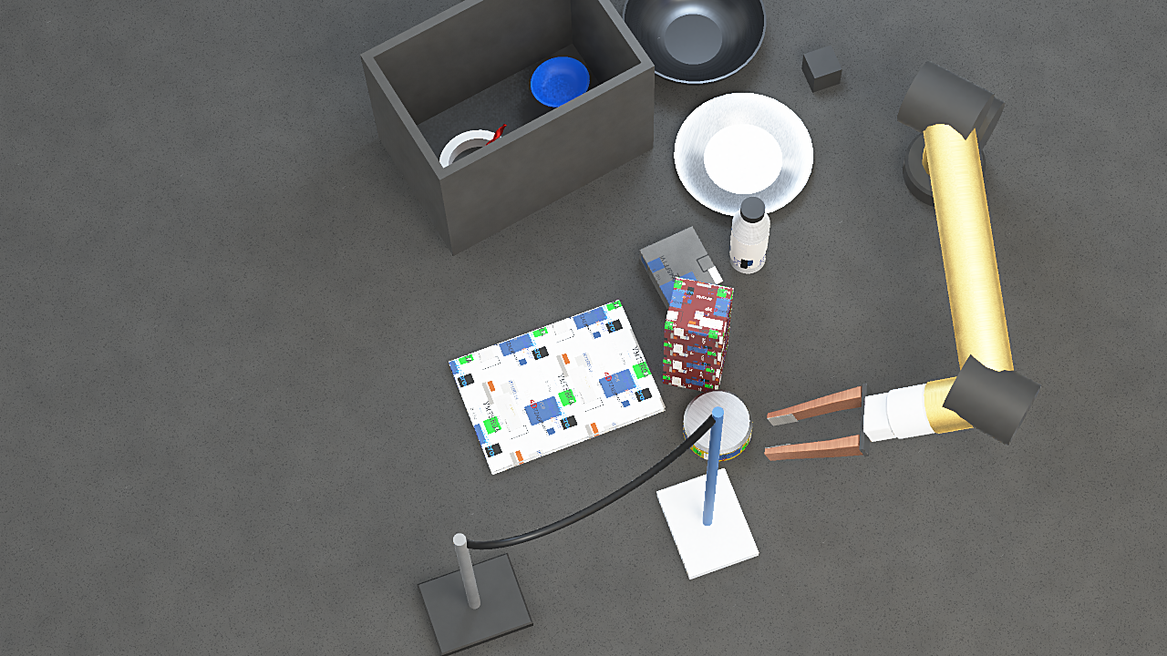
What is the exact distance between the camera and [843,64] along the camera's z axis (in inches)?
118.81

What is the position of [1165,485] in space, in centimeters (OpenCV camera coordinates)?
(71.1, 19.2, 278.4)

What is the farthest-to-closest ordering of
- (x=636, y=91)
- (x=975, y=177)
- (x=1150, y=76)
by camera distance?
(x=1150, y=76) → (x=636, y=91) → (x=975, y=177)

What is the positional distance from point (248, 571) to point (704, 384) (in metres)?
0.603

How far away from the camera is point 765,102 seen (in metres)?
2.980

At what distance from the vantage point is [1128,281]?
2889 millimetres

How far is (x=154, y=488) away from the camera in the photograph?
2.809 meters

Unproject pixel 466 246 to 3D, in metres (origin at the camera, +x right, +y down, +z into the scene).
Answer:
(-0.150, -0.105, 2.918)

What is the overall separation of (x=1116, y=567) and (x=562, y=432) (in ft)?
2.263

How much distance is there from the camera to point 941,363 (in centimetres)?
285.1

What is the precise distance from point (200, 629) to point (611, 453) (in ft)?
1.779

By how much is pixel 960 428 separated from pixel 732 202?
0.487 metres

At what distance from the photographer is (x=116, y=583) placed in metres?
2.763

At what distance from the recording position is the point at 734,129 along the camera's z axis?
297.9 centimetres

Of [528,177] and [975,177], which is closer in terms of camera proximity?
[975,177]

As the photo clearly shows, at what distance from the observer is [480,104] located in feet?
9.850
